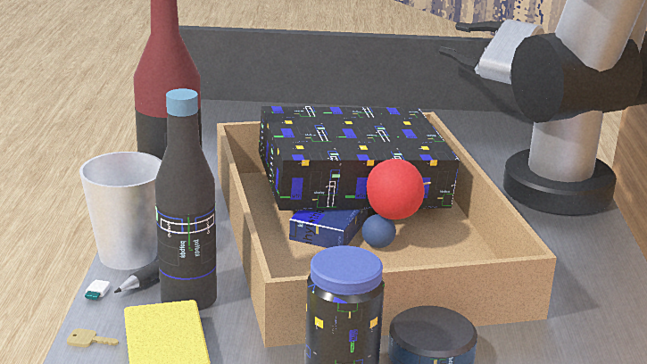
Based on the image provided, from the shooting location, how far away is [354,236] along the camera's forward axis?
1150 mm

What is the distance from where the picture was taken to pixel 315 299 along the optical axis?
0.83m

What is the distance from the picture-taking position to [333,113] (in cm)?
124.8

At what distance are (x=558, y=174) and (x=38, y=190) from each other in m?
1.98

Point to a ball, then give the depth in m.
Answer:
[378,231], 1.104 m

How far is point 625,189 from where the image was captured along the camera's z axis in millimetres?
1521

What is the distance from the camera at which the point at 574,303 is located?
1039 millimetres

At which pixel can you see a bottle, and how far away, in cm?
(186, 209), 94.7 cm

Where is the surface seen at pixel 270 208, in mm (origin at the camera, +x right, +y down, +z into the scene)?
(-66, 33, 1210)

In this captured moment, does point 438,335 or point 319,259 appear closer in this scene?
point 319,259

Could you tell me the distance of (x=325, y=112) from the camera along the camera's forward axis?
124.9 centimetres

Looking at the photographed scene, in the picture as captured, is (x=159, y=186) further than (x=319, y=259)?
Yes

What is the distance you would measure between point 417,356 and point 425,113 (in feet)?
1.64

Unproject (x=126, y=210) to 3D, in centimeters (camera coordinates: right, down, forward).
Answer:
(-21.1, 3.0, 102.8)

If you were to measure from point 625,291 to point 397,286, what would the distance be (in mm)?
286

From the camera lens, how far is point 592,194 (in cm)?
121.2

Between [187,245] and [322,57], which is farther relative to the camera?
[322,57]

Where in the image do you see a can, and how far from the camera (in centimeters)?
(432, 343), 90.5 centimeters

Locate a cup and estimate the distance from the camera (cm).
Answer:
(122, 207), 102.6 cm

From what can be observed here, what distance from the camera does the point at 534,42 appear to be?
118.3 cm

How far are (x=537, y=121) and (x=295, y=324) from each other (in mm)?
446
